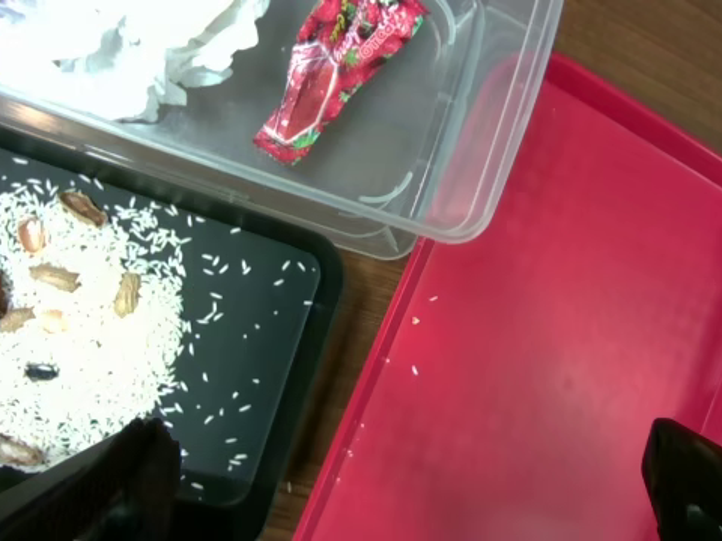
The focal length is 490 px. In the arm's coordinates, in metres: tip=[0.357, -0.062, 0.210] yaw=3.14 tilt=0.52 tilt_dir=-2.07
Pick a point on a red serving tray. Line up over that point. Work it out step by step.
Red serving tray: pixel (579, 325)
Spot straight below the gripper: (319, 324)
Error right in the image ≈ 0.188 m
Error up in the image ≈ -0.005 m
Image right, in the arm's axes = (cos(yaw), sin(yaw)) = (cos(3.14), sin(3.14)) = (-1.000, 0.002)
Image up, in the arm's axes = (-sin(yaw), cos(yaw)) = (-0.002, -1.000)
Move = error right × image right + error up × image up = 0.188 × (-1.000, 0.002) + (-0.005) × (-0.002, -1.000) = (-0.188, 0.005) m
Goal = tip + move = (0.357, -0.062) + (-0.188, 0.005) = (0.169, -0.057) m
Length of the move = √((-0.188)² + 0.005²) = 0.188 m
Already lined up (within 0.02 m)? 0.188 ≥ 0.02, so no
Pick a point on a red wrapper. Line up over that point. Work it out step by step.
Red wrapper: pixel (355, 30)
Spot straight below the gripper: (319, 324)
Error right in the image ≈ 0.019 m
Error up in the image ≈ 0.176 m
Image right, in the arm's axes = (cos(yaw), sin(yaw)) = (cos(3.14), sin(3.14)) = (-1.000, 0.002)
Image up, in the arm's axes = (-sin(yaw), cos(yaw)) = (-0.002, -1.000)
Move = error right × image right + error up × image up = 0.019 × (-1.000, 0.002) + 0.176 × (-0.002, -1.000) = (-0.019, -0.176) m
Goal = tip + move = (0.357, -0.062) + (-0.019, -0.176) = (0.338, -0.238) m
Length of the move = √((-0.019)² + (-0.176)²) = 0.177 m
Already lined up (within 0.02 m)? 0.177 ≥ 0.02, so no
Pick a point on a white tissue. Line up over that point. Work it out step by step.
White tissue: pixel (107, 57)
Spot straight below the gripper: (319, 324)
Error right in the image ≈ -0.112 m
Error up in the image ≈ 0.143 m
Image right, in the arm's axes = (cos(yaw), sin(yaw)) = (cos(3.14), sin(3.14)) = (-1.000, 0.002)
Image up, in the arm's axes = (-sin(yaw), cos(yaw)) = (-0.002, -1.000)
Move = error right × image right + error up × image up = -0.112 × (-1.000, 0.002) + 0.143 × (-0.002, -1.000) = (0.112, -0.143) m
Goal = tip + move = (0.357, -0.062) + (0.112, -0.143) = (0.469, -0.205) m
Length of the move = √(0.112² + (-0.143)²) = 0.182 m
Already lined up (within 0.02 m)? 0.182 ≥ 0.02, so no
